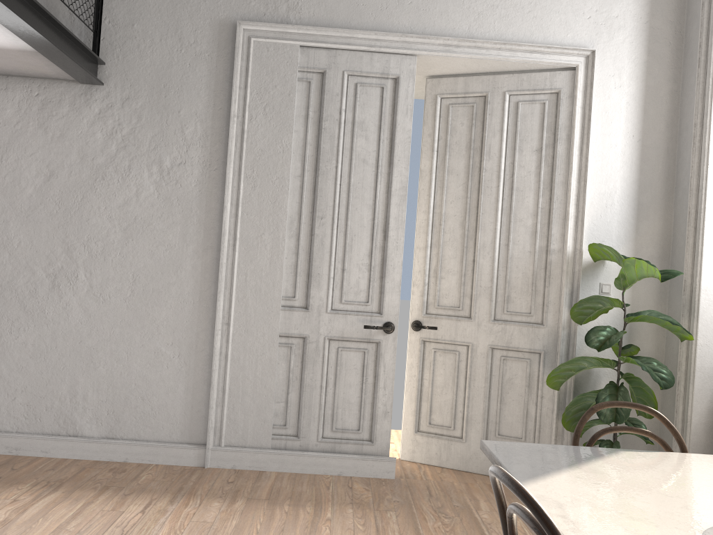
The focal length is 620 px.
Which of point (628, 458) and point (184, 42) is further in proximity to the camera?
point (184, 42)

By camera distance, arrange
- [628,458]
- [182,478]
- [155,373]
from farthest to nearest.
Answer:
[155,373], [182,478], [628,458]

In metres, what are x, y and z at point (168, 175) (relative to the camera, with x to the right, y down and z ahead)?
(-1.24, -0.64, 4.07)

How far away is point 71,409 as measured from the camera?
4.04m

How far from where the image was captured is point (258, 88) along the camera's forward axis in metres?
4.09

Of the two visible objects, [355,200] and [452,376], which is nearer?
[355,200]

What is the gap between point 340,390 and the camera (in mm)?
4127

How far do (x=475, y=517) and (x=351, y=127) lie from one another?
100 inches

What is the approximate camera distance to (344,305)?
4130 millimetres

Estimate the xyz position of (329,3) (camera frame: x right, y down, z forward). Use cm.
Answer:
(-18, -179, 410)

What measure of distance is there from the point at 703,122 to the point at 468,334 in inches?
79.0

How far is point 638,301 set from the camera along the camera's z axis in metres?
4.14

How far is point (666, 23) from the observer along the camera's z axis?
4156mm

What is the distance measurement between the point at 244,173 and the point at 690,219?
9.41 feet

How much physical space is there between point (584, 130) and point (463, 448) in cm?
232

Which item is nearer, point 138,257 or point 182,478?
point 182,478

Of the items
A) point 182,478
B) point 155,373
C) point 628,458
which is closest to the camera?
point 628,458

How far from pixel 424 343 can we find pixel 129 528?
7.54 ft

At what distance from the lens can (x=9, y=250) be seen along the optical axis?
13.3ft

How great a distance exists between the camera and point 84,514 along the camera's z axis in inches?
124

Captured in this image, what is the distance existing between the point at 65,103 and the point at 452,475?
11.8ft

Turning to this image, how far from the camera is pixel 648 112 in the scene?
4.15 m

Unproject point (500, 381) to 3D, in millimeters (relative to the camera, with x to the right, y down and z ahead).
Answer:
(995, 751, 4275)
